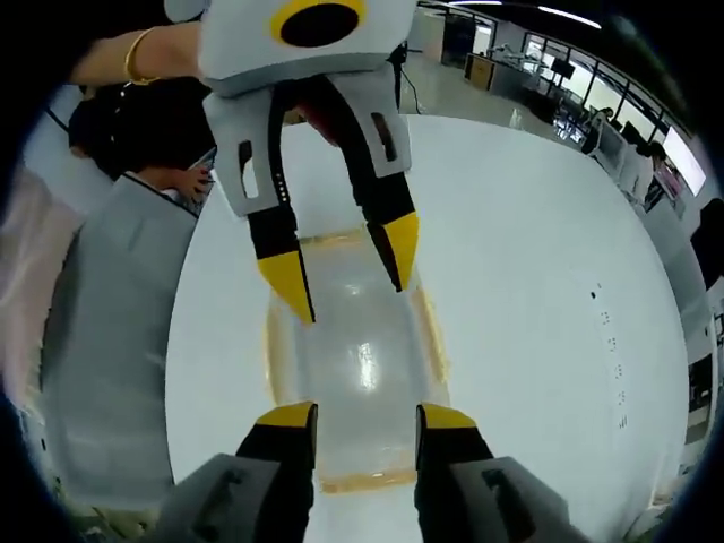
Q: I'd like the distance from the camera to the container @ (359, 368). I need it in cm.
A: 21.0 cm
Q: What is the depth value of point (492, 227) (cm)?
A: 27.9 cm
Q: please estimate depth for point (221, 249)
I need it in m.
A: 0.281 m
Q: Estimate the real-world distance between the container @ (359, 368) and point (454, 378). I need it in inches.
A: 3.5 in
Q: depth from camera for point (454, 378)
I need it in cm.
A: 20.1 cm
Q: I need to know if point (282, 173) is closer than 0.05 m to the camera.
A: no
